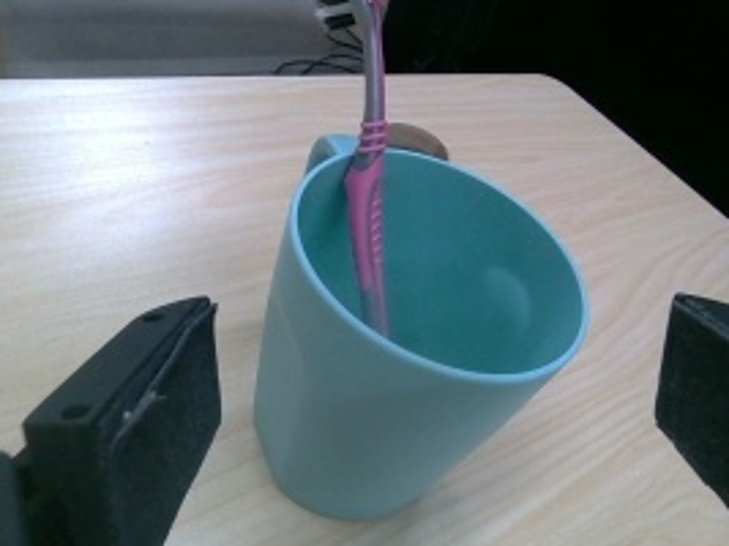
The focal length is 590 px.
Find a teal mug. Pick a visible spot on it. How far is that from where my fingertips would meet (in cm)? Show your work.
Where the fingertips would meet: pixel (433, 331), depth ≈ 11.4 cm
Teal mug: pixel (375, 408), depth ≈ 14.7 cm
Ahead = object depth − fingertip depth = 14.7 − 11.4 = 3.3 cm
Right of the fingertips ≈ -1.1 cm
Down from the fingertips ≈ 2.1 cm
Total distance = √(ahead² + right² + down²) = √(3.3² + (-1.1)² + 2.1²) = 4.1 cm
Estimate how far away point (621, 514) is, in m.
0.248
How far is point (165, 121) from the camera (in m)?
0.324
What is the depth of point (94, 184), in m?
0.274
